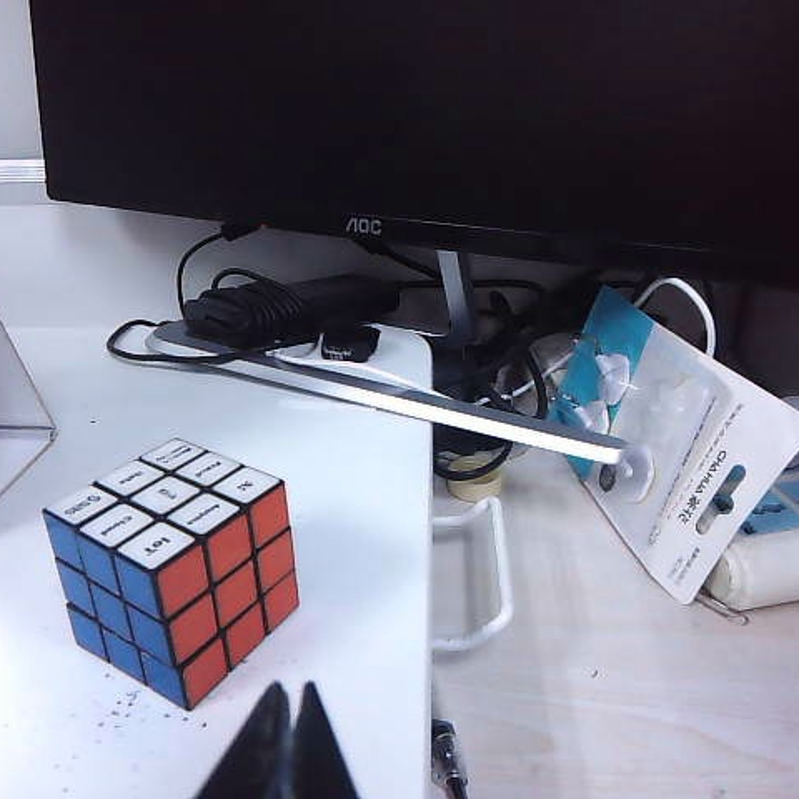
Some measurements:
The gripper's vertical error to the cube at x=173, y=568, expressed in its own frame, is 3.0in down.
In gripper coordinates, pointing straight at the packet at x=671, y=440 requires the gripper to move down.
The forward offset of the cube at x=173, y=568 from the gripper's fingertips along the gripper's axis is 3.9in.
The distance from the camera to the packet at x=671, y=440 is 14.9in.
